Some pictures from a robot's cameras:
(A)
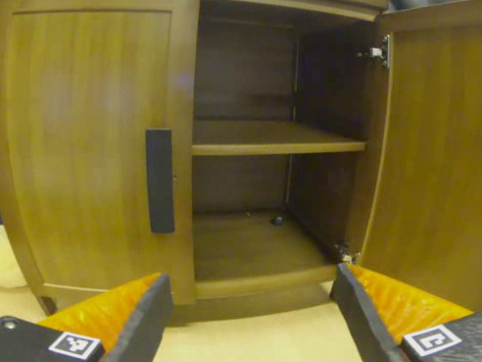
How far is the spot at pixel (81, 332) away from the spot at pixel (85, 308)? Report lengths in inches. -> Around 0.7 inches, point to point.
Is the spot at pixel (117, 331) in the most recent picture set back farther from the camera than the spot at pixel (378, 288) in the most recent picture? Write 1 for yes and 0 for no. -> 0
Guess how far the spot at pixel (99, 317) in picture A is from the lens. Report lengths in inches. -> 3.9 inches.
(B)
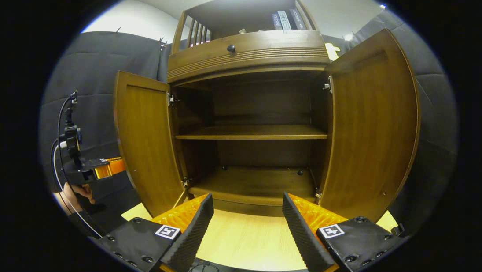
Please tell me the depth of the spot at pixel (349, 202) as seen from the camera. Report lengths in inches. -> Its depth is about 7.6 inches.
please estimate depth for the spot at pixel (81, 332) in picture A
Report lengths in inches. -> Its depth is about 3.4 inches.
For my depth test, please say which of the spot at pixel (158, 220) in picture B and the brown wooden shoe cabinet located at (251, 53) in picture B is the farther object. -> The farther one is the brown wooden shoe cabinet located at (251, 53) in picture B.
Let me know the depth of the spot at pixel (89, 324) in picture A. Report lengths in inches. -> I'd say 3.7 inches.
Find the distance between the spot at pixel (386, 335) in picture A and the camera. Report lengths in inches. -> That's 3.3 inches.
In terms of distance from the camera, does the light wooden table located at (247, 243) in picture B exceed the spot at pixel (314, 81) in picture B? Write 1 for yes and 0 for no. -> 0
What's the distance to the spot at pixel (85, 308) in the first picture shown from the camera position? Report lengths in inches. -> The depth is 4.1 inches.
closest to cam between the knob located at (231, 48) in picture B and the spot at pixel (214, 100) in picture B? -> The knob located at (231, 48) in picture B is closest.
